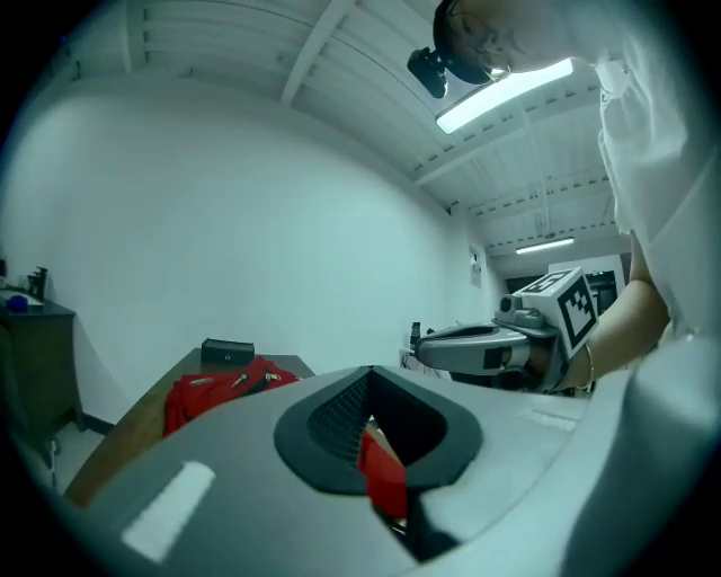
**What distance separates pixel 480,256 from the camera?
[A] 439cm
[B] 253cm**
[B]

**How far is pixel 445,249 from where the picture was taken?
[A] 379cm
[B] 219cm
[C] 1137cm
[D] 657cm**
[B]

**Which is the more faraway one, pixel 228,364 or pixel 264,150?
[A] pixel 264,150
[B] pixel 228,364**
[A]

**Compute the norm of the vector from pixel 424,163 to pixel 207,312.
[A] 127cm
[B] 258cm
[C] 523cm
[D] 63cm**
[B]

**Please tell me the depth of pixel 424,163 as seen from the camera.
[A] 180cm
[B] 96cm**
[A]

